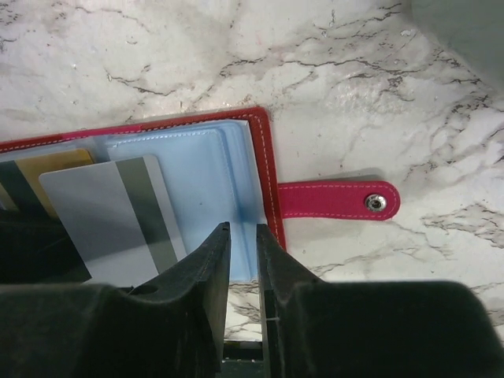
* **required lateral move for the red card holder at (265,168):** right
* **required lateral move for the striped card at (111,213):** left
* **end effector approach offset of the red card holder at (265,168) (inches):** 1
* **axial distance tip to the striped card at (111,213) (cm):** 1
